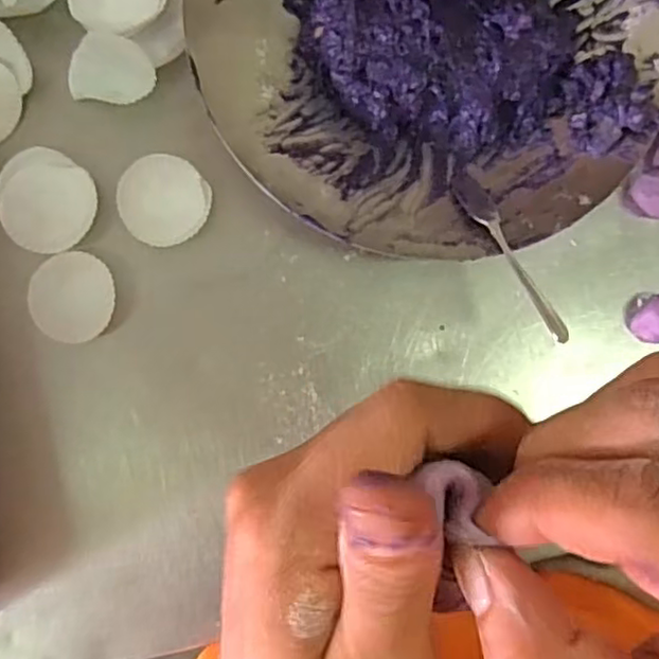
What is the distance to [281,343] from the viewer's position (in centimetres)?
48.4

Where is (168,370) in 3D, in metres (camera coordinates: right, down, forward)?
(-0.108, 0.027, 0.479)

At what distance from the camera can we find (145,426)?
48.1 cm

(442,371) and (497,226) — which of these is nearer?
(497,226)

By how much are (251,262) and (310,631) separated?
0.351 meters

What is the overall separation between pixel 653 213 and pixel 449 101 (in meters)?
0.167

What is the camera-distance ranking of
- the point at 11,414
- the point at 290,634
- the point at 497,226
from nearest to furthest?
the point at 290,634 < the point at 497,226 < the point at 11,414

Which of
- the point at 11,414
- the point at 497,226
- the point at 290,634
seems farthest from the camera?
the point at 11,414

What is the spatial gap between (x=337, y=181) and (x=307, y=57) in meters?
0.091

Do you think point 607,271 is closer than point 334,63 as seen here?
No

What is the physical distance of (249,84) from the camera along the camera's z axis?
44.6cm

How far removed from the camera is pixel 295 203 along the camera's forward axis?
429 millimetres

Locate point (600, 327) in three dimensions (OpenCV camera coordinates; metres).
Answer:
(0.197, -0.002, 0.494)

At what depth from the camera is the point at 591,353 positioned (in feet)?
1.617

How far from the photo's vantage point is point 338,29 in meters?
0.436

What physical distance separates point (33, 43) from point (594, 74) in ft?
1.241

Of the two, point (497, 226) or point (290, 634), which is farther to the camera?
point (497, 226)

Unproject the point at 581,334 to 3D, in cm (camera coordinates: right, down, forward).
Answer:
(18.3, 0.3, 49.4)

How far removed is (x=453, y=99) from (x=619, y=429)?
1.161 ft

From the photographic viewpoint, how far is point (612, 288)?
49.5 centimetres

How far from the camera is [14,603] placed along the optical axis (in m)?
0.484

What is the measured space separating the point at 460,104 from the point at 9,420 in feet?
1.210

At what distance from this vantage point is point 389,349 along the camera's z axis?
0.489 m
